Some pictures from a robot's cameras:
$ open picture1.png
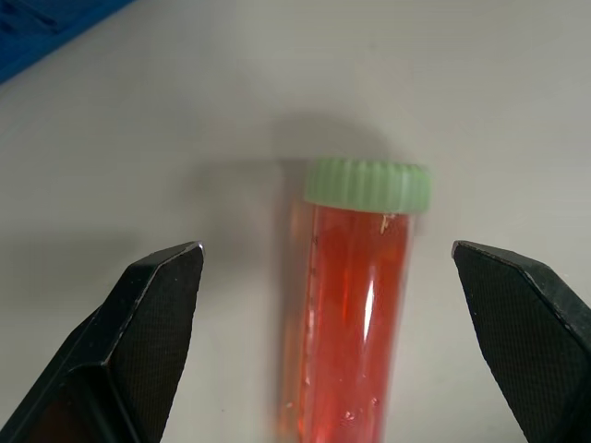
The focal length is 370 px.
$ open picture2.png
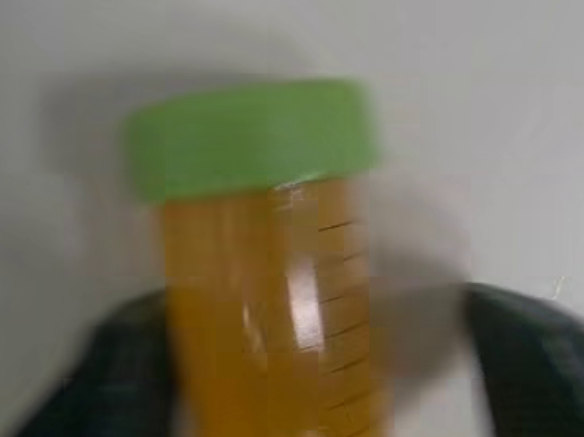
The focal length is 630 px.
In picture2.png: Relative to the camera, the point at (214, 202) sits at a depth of 7.9 cm.
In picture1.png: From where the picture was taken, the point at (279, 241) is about 12.2 cm away.
